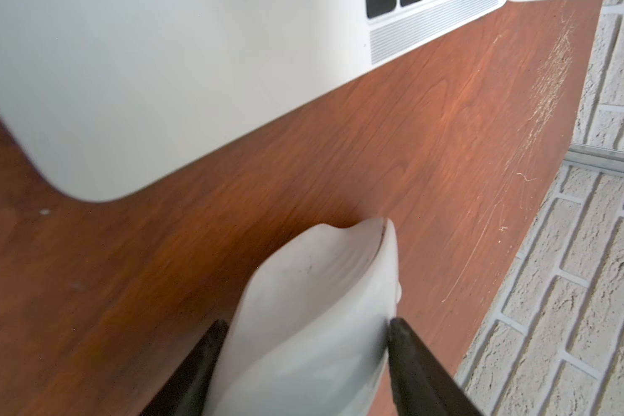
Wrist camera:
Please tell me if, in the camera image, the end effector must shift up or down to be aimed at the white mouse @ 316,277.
up
